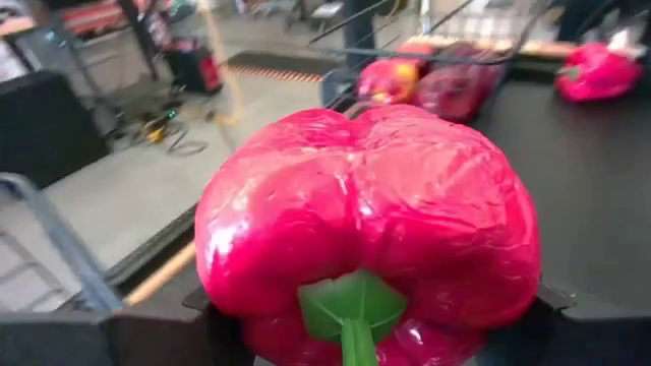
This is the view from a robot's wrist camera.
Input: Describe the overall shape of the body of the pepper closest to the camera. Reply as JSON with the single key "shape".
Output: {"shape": "rounded and lobed"}
Input: Can you tell how far the point at (x=240, y=19) is from the camera?
Output: Around 4.41 m.
Input: Tell me which of the point at (x=269, y=63) and the glossy red bell pepper @ (x=368, y=249) sits nearer to the lens.
Output: That would be the glossy red bell pepper @ (x=368, y=249).
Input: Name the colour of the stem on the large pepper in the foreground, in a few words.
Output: Bright green
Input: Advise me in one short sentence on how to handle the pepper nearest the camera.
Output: Hold it gently around its sides so its shiny, wrinkled surface isn't torn or crushed.
Input: From the camera, how far is the point at (x=131, y=222)?
Output: Somewhere near 1.71 m.
